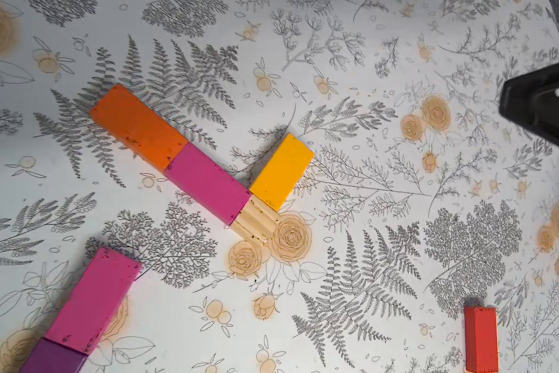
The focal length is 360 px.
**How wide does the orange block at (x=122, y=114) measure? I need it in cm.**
3.0

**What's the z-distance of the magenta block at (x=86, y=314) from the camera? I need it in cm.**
23.3

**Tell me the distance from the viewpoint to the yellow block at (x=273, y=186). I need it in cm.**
29.8

